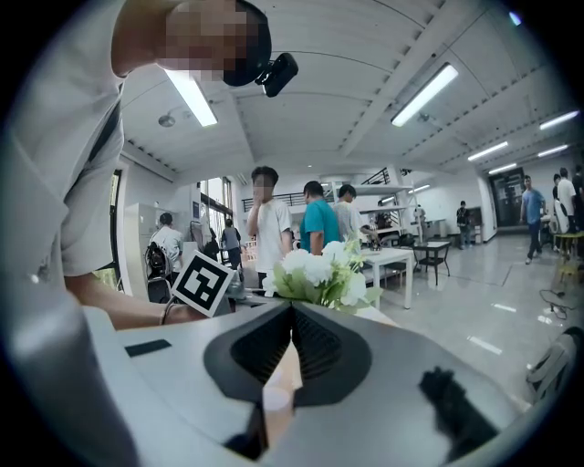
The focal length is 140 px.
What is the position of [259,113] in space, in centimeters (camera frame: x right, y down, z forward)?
(-48.0, -176.4, 160.9)

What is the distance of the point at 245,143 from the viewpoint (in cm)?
200.5

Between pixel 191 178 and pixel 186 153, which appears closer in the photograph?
pixel 186 153

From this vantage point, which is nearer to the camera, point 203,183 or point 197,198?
point 197,198

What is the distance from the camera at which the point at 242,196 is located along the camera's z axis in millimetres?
5441

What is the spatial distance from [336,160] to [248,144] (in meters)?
1.916

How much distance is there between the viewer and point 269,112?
63.77 inches

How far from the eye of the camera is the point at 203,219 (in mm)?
3043

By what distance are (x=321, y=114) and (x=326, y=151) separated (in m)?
1.108

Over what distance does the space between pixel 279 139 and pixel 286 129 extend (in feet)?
0.936

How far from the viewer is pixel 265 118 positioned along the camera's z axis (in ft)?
5.622

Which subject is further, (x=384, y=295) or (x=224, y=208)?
(x=224, y=208)

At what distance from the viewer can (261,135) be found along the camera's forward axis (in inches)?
82.83

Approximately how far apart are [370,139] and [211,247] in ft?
14.712

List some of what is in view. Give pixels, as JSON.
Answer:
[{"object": "flowers", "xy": [320, 274]}]

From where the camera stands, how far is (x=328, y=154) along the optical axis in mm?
2817

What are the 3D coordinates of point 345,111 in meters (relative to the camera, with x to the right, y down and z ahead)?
(0.836, -1.931, 1.670)

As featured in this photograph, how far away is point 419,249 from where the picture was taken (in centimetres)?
197.7
